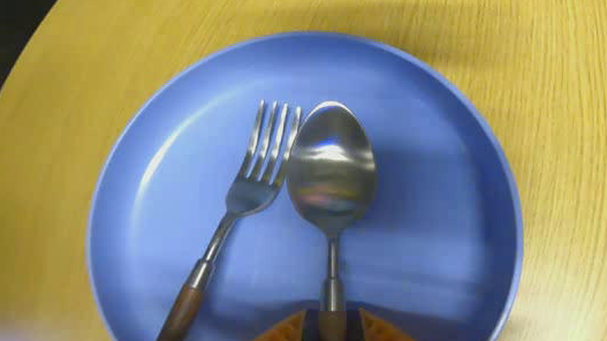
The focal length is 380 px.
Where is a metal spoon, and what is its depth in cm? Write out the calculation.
Location: (331, 164)
Edges: (295, 206), (369, 206)
Size in the image = 369 - 295 = 74 px
Real size ≈ 3.2 cm
Distance from the camera = focal length × real size / size in the image = 380 × 3.2 / 74 = 16.4 cm
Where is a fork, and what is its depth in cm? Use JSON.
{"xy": [264, 164], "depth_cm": 18.1}
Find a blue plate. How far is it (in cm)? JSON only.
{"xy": [433, 248], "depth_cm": 15.2}
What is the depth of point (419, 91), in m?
0.166
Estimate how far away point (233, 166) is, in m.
0.186
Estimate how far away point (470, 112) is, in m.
0.146
